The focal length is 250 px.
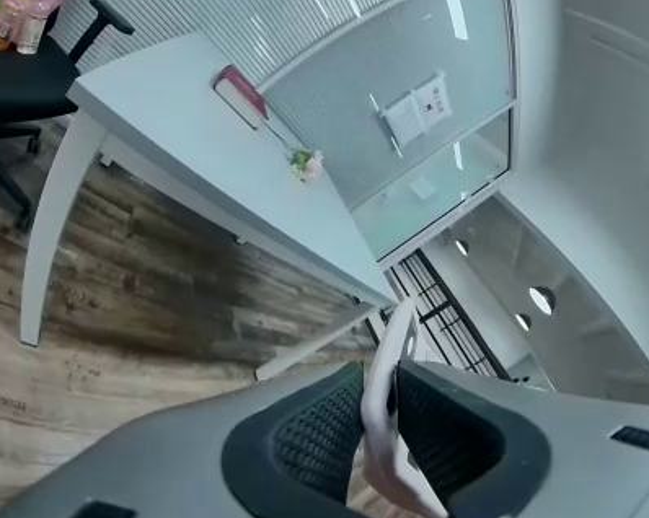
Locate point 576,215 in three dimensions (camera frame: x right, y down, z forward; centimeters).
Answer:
(283.2, -47.8, 188.1)

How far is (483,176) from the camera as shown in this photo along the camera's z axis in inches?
92.35

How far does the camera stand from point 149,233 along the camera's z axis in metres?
1.13

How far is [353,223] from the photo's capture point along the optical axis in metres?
1.18

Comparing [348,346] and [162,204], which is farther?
[348,346]

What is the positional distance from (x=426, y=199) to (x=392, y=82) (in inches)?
55.33

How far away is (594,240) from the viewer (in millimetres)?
1703

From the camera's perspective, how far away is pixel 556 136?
192.3 centimetres

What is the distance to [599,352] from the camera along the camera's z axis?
3021 mm

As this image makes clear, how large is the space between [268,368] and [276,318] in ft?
1.58

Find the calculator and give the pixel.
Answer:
(387, 399)

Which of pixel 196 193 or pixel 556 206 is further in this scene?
pixel 556 206

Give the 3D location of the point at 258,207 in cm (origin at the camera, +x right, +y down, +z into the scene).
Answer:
(-11.9, -9.0, 43.9)

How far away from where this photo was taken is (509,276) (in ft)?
13.52

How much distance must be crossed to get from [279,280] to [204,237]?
2.123 ft

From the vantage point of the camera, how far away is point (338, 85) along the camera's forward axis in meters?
1.21

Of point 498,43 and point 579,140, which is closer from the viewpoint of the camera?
point 498,43

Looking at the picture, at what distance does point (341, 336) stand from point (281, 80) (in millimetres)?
2041
